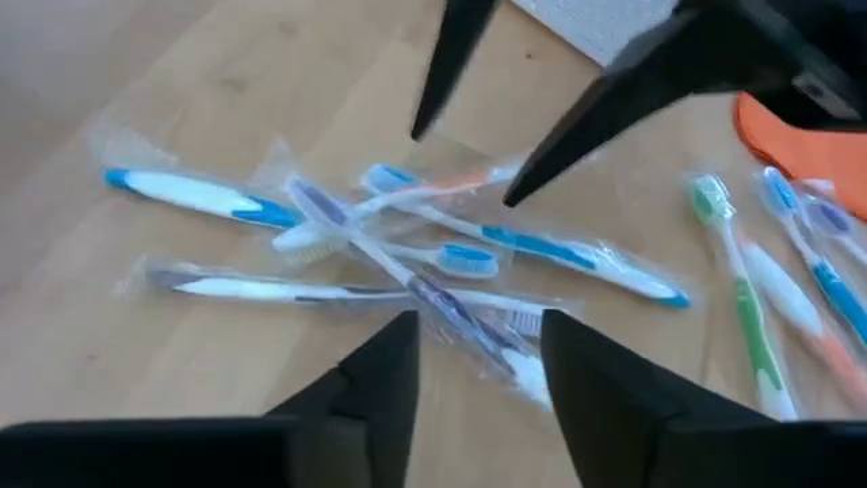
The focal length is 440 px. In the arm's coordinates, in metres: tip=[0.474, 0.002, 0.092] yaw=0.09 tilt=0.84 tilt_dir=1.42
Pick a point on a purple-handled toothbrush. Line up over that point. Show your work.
Purple-handled toothbrush: at (447, 308)
Where the gripper would land: (406, 385)
Offset right in the image ≈ 0.018 m
Offset up in the image ≈ 0.036 m
Image right, in the arm's axes = (cos(yaw), sin(yaw)) = (cos(0.09), sin(0.09)) = (0.996, 0.090)
Image up, in the arm's axes = (-sin(yaw), cos(yaw)) = (-0.090, 0.996)
Move = offset right × image right + offset up × image up = 0.018 × (0.996, 0.090) + 0.036 × (-0.090, 0.996) = (0.015, 0.037) m
Goal = tip + move = (0.474, 0.002) + (0.015, 0.037) = (0.489, 0.039) m
Length of the move = √(0.015² + 0.037²) = 0.040 m
Lined up to begin with (within 0.02 m)? 0.040 ≥ 0.02, so no
